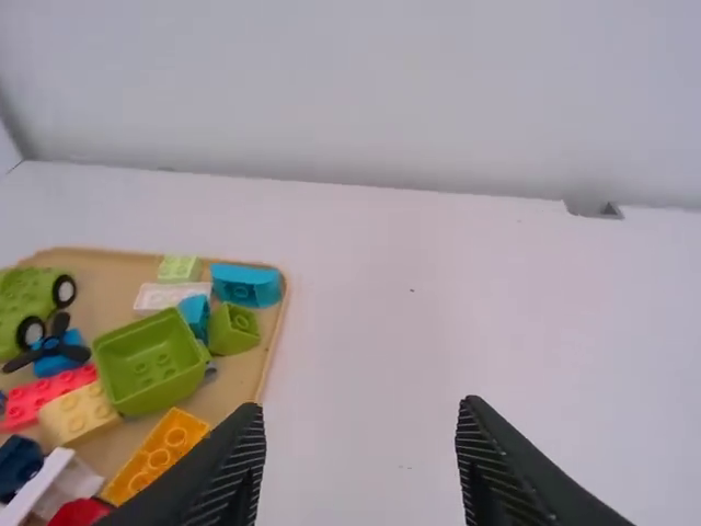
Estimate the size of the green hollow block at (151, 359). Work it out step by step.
Physical size ≈ 7.0 cm
Opposite edges: (136, 321), (171, 406)
Apparent size = √((171 - 136)² + (406 - 321)²) = 92 px
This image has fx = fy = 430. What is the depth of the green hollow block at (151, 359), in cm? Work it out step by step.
Distance = focal length · physical size / apparent size = 430 · 7.0 / 92 = 32.7 cm
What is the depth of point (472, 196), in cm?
54.2
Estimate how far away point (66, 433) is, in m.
0.283
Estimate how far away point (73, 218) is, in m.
0.481
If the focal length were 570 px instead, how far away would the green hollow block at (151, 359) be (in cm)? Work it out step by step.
Distance = focal length · physical size / apparent size = 570 · 7.0 / 92 = 43.4 cm
